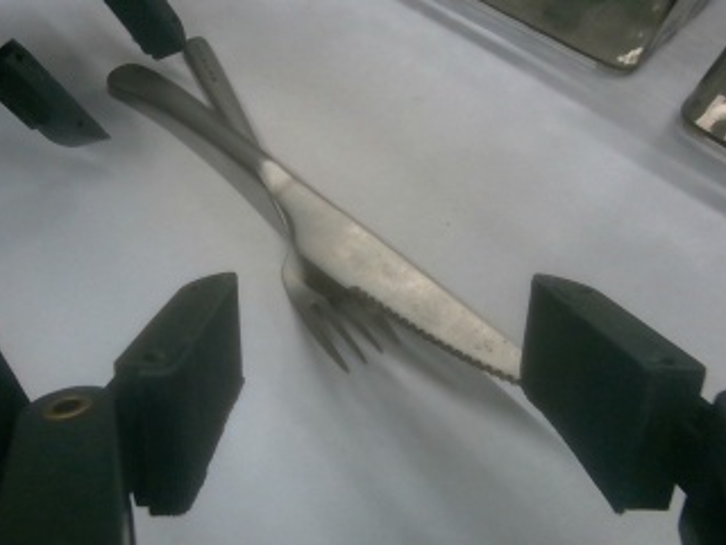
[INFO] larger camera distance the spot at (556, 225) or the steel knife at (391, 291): The spot at (556, 225).
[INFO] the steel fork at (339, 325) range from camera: 6.4 in.
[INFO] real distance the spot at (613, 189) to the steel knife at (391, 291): 4.0 in.
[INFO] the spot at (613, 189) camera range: 7.5 in.
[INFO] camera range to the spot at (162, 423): 2.5 in.
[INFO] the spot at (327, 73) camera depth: 8.8 in.
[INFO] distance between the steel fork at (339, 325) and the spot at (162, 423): 4.0 in.
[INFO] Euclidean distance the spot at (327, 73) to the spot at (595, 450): 7.6 in.
